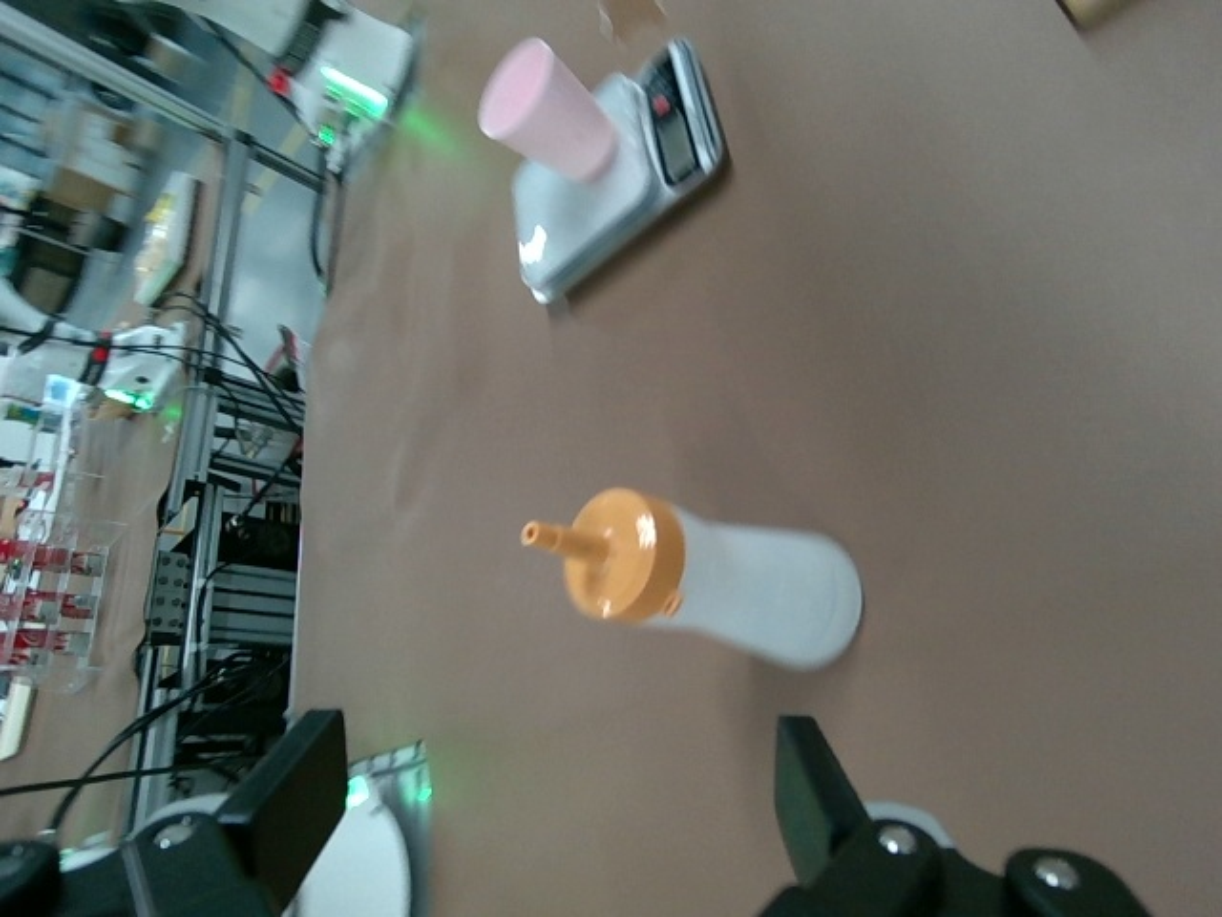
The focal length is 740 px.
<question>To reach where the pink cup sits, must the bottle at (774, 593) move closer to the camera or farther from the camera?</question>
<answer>farther</answer>
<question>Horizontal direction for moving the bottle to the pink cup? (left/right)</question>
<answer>left</answer>
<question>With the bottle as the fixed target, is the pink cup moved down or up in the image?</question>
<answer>down</answer>
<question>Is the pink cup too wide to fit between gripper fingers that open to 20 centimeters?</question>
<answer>Nope.</answer>
